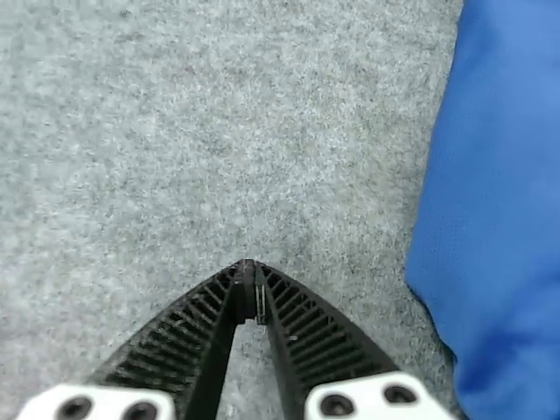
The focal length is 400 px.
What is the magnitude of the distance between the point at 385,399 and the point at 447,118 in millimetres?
100

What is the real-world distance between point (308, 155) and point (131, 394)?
0.366 feet

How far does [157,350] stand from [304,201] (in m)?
0.086

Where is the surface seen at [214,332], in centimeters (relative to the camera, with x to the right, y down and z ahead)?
(-1.3, 2.9, 9.3)

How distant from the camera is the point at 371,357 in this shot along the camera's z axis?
82 millimetres

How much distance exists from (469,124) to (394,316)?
2.77 inches

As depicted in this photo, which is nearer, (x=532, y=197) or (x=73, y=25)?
(x=532, y=197)

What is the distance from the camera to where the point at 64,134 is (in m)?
0.159

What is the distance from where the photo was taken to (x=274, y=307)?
0.103 meters

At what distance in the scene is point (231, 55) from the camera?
16.9cm

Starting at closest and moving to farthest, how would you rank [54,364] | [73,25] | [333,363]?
[333,363] < [54,364] < [73,25]

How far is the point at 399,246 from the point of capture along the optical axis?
0.150 m

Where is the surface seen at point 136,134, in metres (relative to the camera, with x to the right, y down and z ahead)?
(-0.053, -0.029, 0.160)

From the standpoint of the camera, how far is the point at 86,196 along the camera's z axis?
0.153 meters

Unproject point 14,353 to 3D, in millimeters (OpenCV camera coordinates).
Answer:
(-89, 51, 139)

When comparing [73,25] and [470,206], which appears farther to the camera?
[73,25]

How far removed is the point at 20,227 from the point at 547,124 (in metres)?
0.180

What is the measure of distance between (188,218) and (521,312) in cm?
11.1

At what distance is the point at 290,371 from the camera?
0.080 m

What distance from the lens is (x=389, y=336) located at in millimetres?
142

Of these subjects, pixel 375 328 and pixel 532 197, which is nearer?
pixel 532 197

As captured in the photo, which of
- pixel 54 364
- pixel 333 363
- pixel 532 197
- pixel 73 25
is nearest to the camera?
pixel 333 363

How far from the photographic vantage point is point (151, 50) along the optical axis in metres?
0.169
